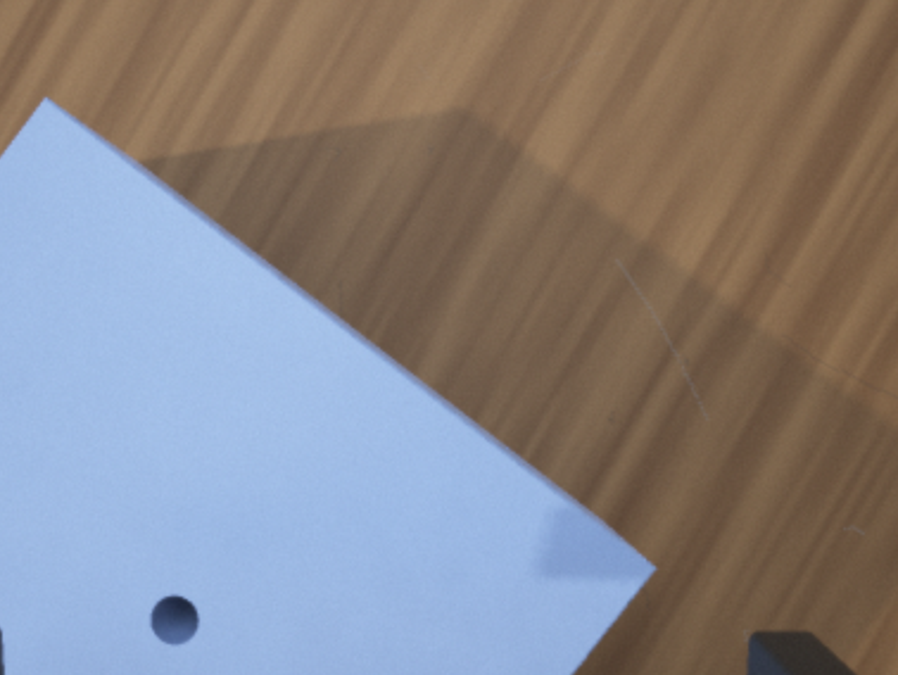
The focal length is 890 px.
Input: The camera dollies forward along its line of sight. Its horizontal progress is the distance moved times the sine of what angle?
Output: 2 deg.
